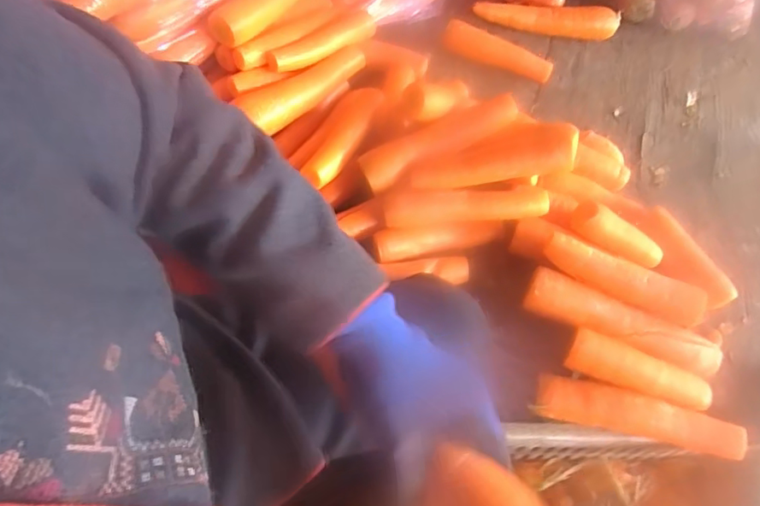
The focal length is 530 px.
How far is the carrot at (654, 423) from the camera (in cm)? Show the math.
Endpoints: (536, 392), (748, 442)
True size ≈ 22.2 cm
Size in the image = √((748 - 536)² + (442 - 392)²) = 218 px
Distance from the camera = focal length · true size / size in the image = 530 · 22.2 / 218 = 54.0 cm
